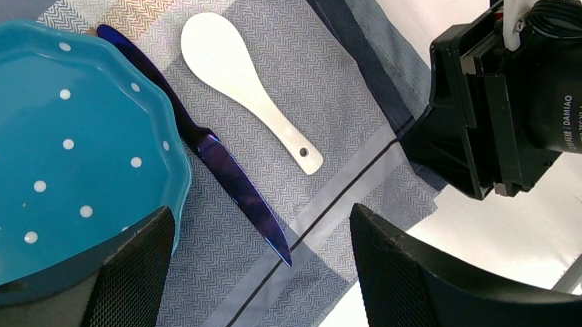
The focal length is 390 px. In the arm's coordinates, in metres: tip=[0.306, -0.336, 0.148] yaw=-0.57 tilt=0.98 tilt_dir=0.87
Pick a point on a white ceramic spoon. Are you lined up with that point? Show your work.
White ceramic spoon: at (216, 55)
Where the gripper would land if it went straight down: (231, 208)
Error right in the image ≈ -0.011 m
Error up in the image ≈ 0.104 m
Image right, in the arm's axes = (cos(yaw), sin(yaw)) = (cos(-0.57), sin(-0.57)) = (0.842, -0.540)
Image up, in the arm's axes = (-sin(yaw), cos(yaw)) = (0.540, 0.842)
Move = error right × image right + error up × image up = -0.011 × (0.842, -0.540) + 0.104 × (0.540, 0.842) = (0.047, 0.094) m
Goal = tip + move = (0.306, -0.336) + (0.047, 0.094) = (0.353, -0.242) m
Length of the move = √(0.047² + 0.094²) = 0.105 m
Lined up (within 0.02 m)? 0.105 ≥ 0.02, so no
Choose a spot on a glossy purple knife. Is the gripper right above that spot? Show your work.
Glossy purple knife: at (200, 139)
Where the gripper would land if it went straight down: (231, 208)
Error right in the image ≈ -0.020 m
Error up in the image ≈ 0.046 m
Image right, in the arm's axes = (cos(yaw), sin(yaw)) = (cos(-0.57), sin(-0.57)) = (0.842, -0.540)
Image up, in the arm's axes = (-sin(yaw), cos(yaw)) = (0.540, 0.842)
Move = error right × image right + error up × image up = -0.020 × (0.842, -0.540) + 0.046 × (0.540, 0.842) = (0.008, 0.050) m
Goal = tip + move = (0.306, -0.336) + (0.008, 0.050) = (0.314, -0.286) m
Length of the move = √(0.008² + 0.050²) = 0.051 m
Lined up (within 0.02 m)? 0.051 ≥ 0.02, so no
